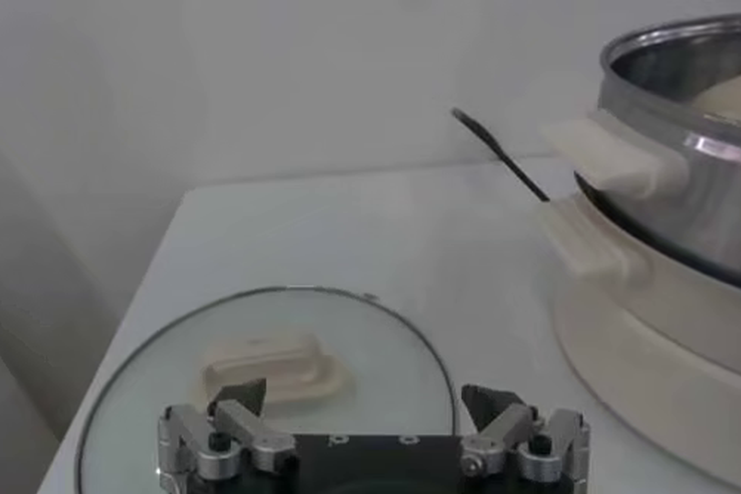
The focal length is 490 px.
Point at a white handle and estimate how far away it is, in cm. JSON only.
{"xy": [624, 163], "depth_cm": 25.4}
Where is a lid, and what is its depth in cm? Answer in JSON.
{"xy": [398, 401], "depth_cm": 37.3}
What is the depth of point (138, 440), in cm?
35.6
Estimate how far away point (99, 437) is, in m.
0.359
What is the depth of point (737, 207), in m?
0.232
